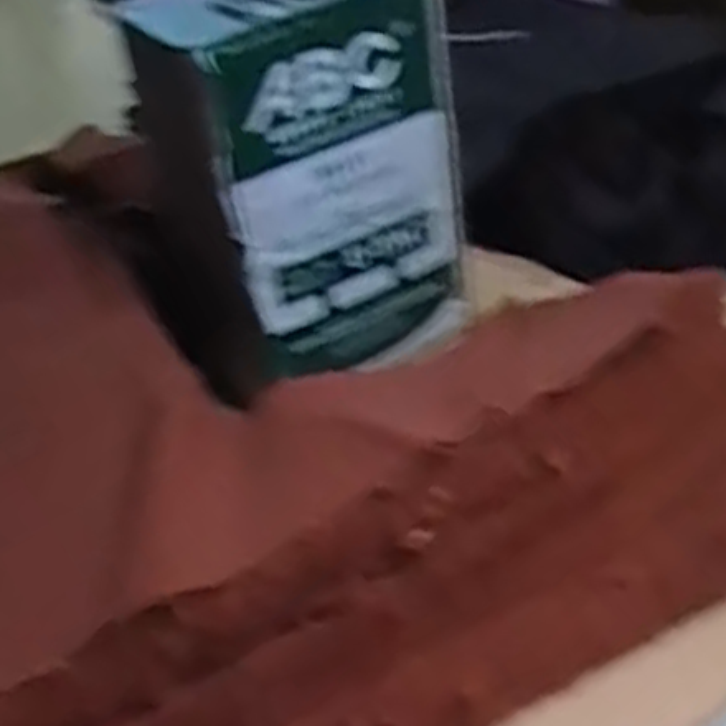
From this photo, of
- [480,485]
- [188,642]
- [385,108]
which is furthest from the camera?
[385,108]

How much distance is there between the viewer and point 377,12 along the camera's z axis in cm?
58.7

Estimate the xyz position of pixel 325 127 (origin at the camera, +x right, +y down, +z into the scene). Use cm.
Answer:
(-2.0, -12.5, 60.0)

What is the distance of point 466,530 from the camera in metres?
0.481

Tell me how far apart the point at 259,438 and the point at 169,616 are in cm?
12.3

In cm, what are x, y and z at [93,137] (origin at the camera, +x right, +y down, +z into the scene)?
(-19.2, -16.0, 80.2)

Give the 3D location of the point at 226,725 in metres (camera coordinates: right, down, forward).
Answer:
(-0.052, 0.138, 0.443)

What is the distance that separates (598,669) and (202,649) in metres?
0.173

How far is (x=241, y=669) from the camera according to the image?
1.457 ft

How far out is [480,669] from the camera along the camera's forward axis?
478mm

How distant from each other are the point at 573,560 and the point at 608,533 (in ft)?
0.068

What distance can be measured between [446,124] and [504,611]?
0.282 m

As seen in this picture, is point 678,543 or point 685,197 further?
point 685,197

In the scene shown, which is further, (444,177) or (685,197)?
(685,197)

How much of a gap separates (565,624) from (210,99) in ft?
0.953

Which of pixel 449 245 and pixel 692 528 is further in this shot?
pixel 449 245

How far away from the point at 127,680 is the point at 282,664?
0.198 feet

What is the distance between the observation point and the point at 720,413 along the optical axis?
1.735ft

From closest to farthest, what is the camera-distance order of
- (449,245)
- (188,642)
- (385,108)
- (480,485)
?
(188,642) < (480,485) < (385,108) < (449,245)

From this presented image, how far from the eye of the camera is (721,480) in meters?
0.525

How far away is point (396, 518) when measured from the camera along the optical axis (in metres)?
0.465

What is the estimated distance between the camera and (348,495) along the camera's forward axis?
46.2 centimetres

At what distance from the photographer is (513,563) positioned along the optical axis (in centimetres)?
49.1
